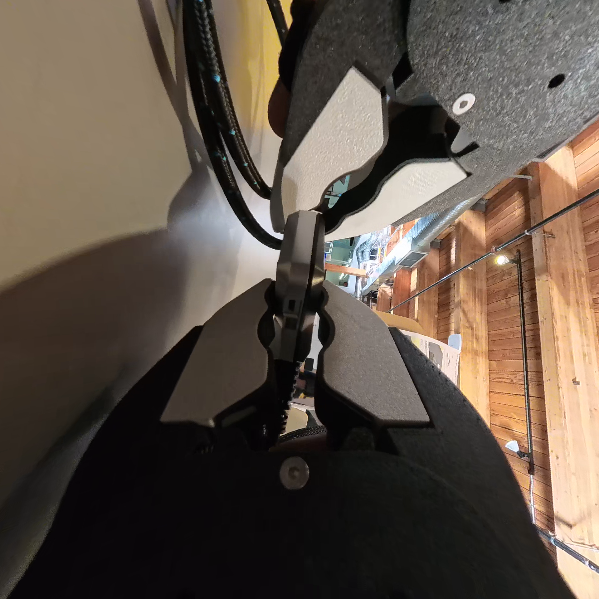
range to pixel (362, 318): 98 millimetres.
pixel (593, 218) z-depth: 2333 millimetres.
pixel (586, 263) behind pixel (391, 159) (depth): 2210 millimetres.
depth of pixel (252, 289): 117 millimetres.
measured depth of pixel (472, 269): 3635 millimetres.
